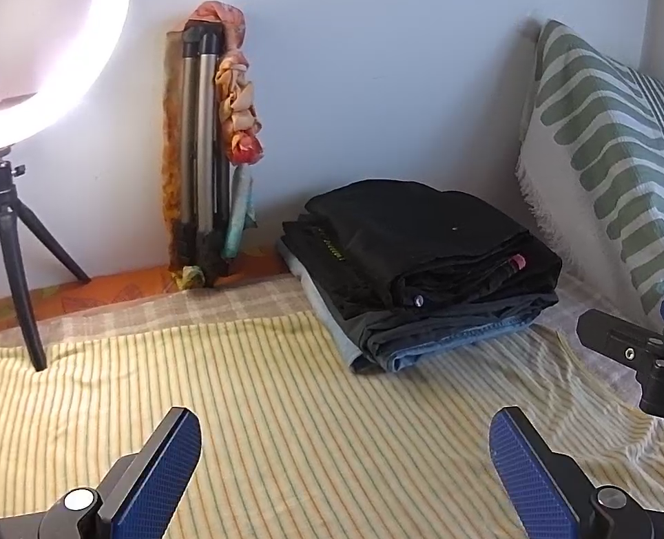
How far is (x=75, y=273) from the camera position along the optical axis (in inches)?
16.97

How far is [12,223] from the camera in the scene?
0.311 meters

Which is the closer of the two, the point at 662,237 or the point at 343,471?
the point at 343,471

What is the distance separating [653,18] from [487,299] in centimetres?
102.3

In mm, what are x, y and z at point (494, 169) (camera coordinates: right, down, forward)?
(286, -180, 702)

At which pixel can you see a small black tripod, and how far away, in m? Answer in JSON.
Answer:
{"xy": [5, 219], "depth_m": 0.306}

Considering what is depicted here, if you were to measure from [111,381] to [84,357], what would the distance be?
4.5 cm

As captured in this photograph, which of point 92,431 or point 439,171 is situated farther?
point 439,171

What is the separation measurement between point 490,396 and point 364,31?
0.444 metres

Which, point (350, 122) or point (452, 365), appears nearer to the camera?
point (452, 365)

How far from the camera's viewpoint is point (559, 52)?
557 millimetres

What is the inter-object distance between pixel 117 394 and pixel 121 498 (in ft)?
0.895

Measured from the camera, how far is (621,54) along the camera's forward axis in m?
0.726

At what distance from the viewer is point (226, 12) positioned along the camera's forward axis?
357 mm

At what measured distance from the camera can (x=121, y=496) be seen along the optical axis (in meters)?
0.069

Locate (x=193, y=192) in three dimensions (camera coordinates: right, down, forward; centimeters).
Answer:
(-14.4, -8.1, 42.2)

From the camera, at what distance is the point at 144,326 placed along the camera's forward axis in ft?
1.239

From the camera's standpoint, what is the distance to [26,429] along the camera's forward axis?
0.829 feet
